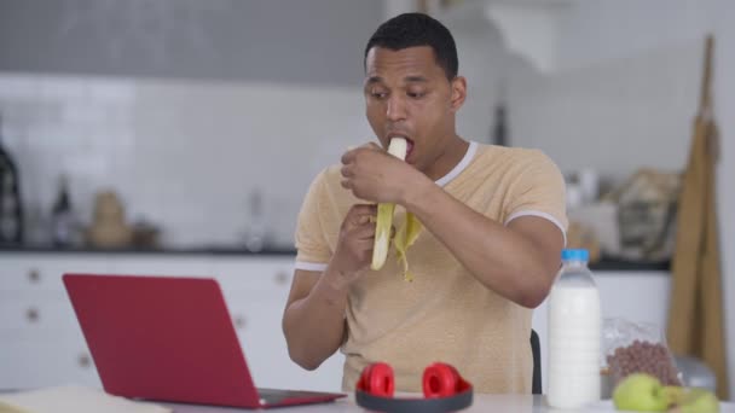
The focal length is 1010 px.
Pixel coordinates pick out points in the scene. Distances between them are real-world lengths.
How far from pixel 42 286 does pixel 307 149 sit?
1.34 m

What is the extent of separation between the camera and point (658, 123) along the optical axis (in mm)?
3158

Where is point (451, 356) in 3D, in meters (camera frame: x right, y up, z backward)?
(0.13, -0.24, -1.62)

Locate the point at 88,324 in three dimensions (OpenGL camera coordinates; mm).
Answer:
(-371, -157, -1351)

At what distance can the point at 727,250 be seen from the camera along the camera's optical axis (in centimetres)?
281

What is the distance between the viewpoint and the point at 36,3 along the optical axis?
440 centimetres

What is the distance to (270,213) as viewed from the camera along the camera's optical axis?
4457 mm

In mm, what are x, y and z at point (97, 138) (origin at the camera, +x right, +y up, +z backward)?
(-1162, 294, -4359)

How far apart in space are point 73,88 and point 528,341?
3.16 meters

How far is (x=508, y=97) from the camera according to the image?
427 centimetres

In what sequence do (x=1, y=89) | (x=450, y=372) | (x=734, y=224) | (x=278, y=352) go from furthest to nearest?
1. (x=1, y=89)
2. (x=278, y=352)
3. (x=734, y=224)
4. (x=450, y=372)

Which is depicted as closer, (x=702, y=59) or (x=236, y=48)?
(x=702, y=59)

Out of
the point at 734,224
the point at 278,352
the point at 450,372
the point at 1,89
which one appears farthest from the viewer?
the point at 1,89

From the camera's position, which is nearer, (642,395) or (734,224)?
(642,395)

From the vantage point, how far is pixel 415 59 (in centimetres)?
159

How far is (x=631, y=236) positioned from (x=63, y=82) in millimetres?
2519

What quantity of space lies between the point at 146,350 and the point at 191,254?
238 cm

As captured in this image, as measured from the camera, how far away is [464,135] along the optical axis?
4.51 metres

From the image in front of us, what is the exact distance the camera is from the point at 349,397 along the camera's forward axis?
1.38 meters

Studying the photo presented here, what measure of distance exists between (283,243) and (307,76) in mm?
760

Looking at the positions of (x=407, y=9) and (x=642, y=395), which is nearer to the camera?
(x=642, y=395)

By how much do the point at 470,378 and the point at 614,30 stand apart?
6.98 feet

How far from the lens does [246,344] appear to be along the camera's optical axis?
3627 millimetres
